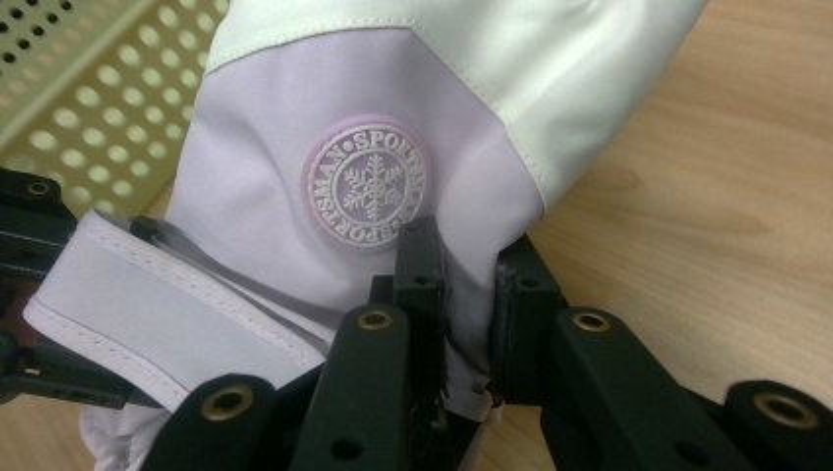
Looking at the round snowflake badge at (366, 173), how wide is it? Tell me briefly.
Close to 0.026 m.
